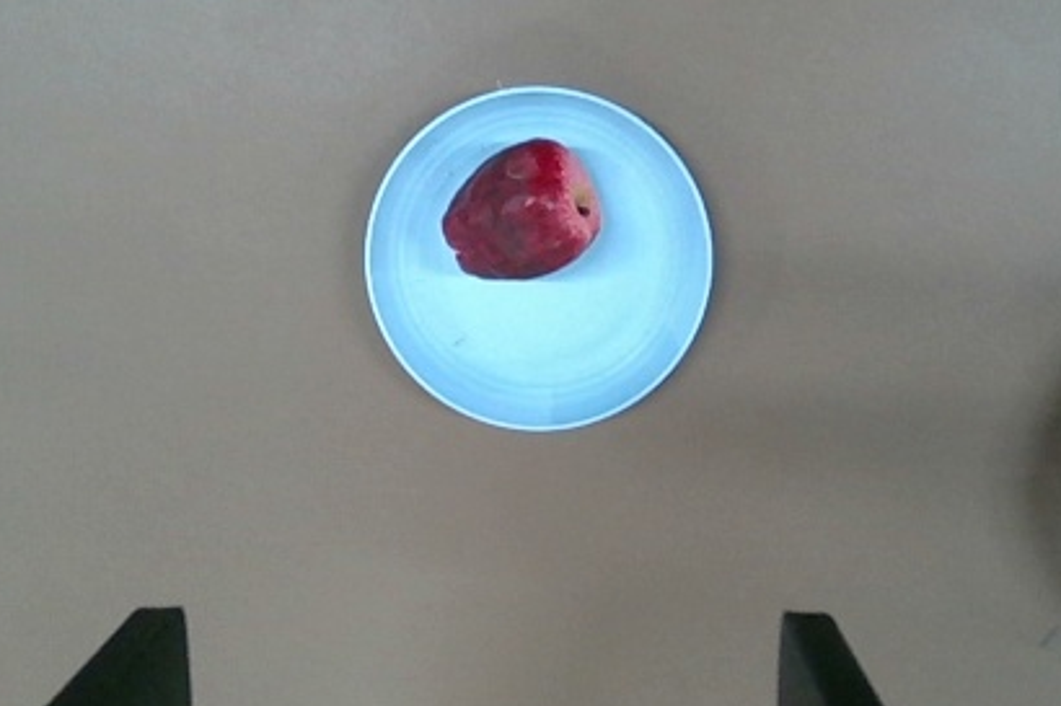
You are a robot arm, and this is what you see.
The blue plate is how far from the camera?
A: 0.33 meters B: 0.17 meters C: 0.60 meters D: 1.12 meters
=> C
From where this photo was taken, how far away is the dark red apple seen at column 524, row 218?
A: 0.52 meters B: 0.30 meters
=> A
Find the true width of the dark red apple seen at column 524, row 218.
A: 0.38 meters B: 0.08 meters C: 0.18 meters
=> B
